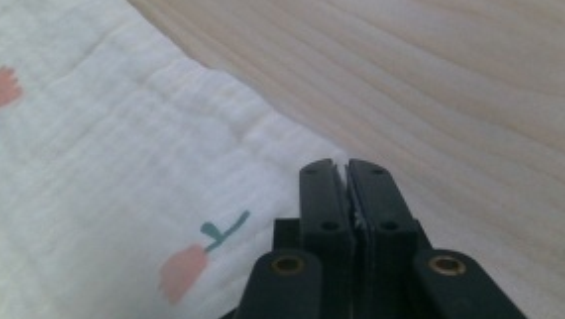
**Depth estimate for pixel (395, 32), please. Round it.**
Somewhere near 14 centimetres.

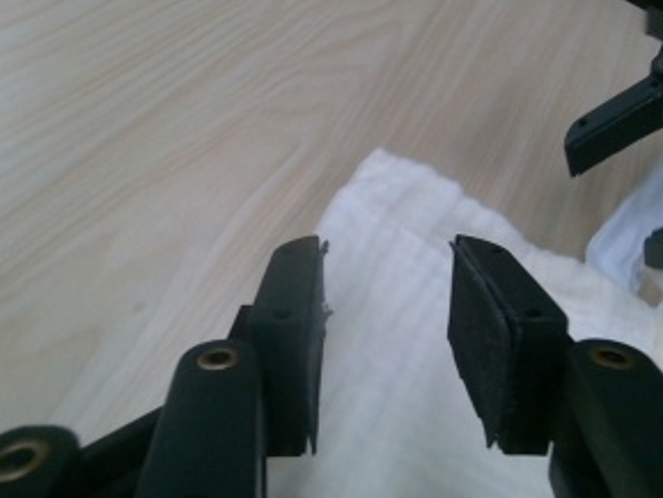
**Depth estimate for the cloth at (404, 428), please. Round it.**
Somewhere near 16 centimetres.

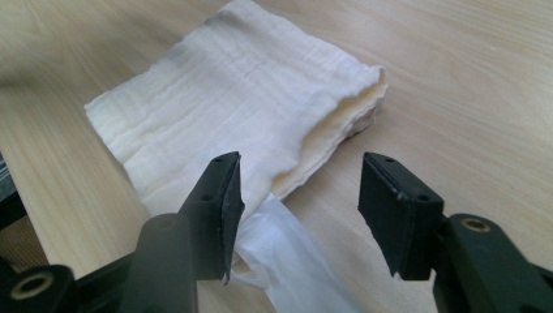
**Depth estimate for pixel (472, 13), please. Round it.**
Somewhere near 20 centimetres.

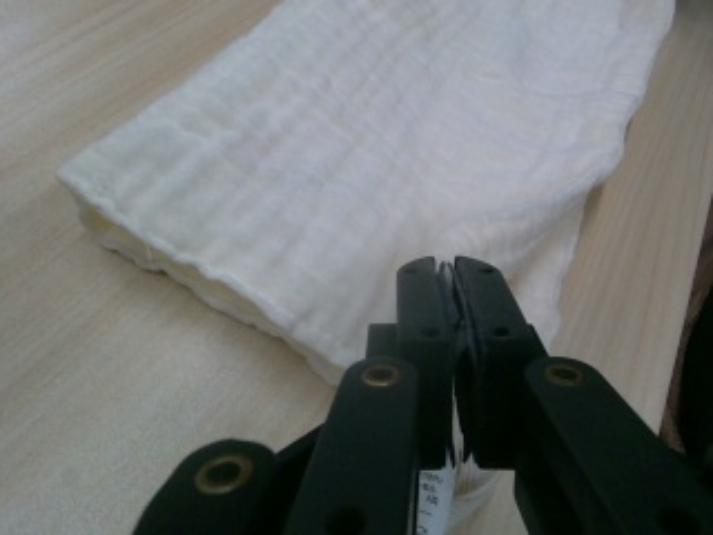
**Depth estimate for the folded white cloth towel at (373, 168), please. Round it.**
Somewhere near 15 centimetres.

